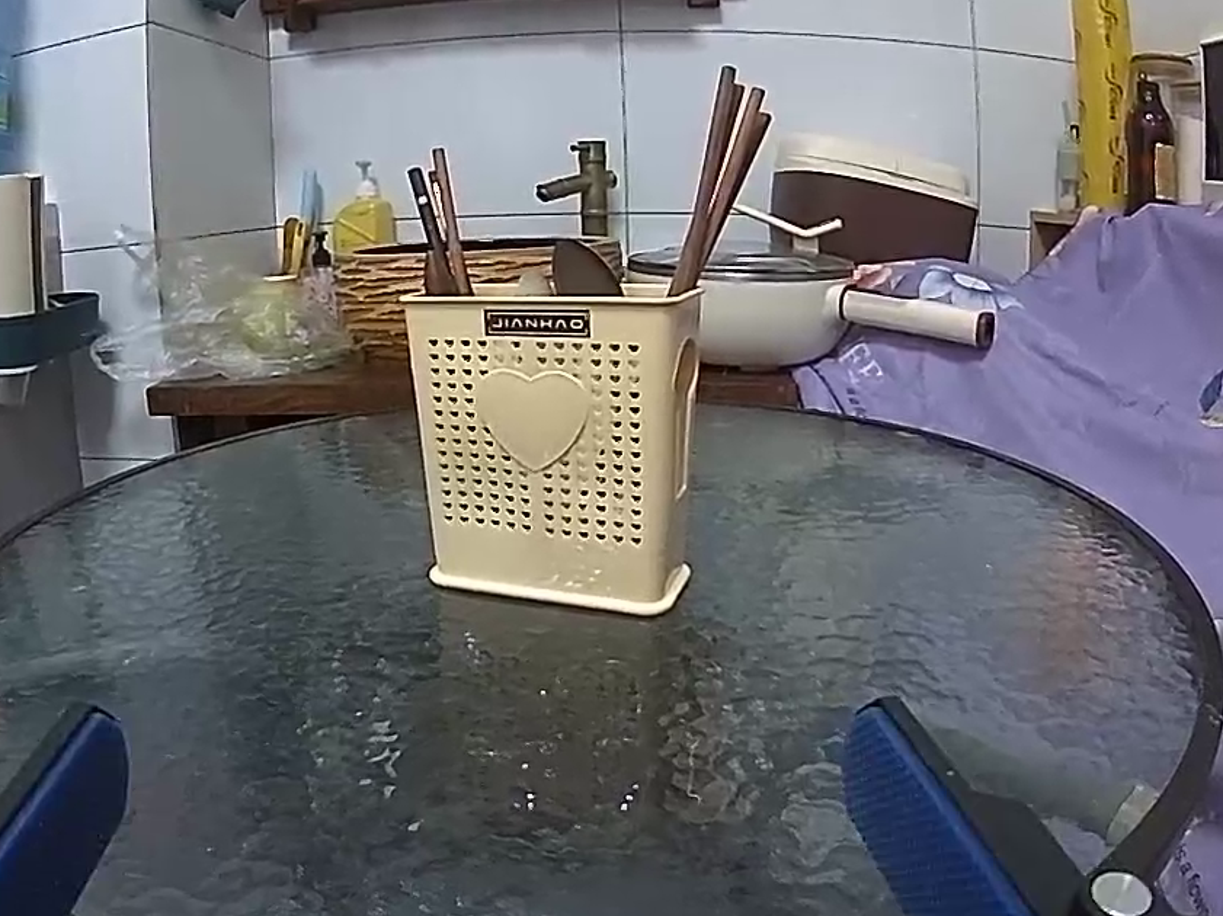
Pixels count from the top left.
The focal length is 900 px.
Looking at the picture, what's the actual width of the cream perforated utensil holder at (550, 404)? Measure in cm. Tell me briefly. Looks like 13 centimetres.
Distance of the woven basket at (373, 279) from the lens? Measure in cm. Tell me briefly. Maybe 106 centimetres.
